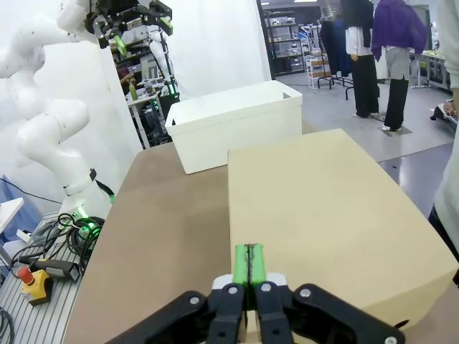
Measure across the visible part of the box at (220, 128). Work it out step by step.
True size ≈ 32.9 cm
Edge pixels: (173, 140), (301, 108)
Size in pixels = √((301 - 173)² + (140 - 108)²) = 132 px
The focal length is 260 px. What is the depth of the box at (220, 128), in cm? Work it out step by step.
Depth = focal length · true size / size in pixels = 260 · 32.9 / 132 = 64.8 cm
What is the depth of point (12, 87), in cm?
58.5
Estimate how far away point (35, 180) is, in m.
1.809
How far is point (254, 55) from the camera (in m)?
1.980
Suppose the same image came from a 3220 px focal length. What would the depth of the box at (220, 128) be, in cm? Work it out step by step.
Depth = focal length · true size / size in pixels = 3220 · 32.9 / 132 = 802.6 cm
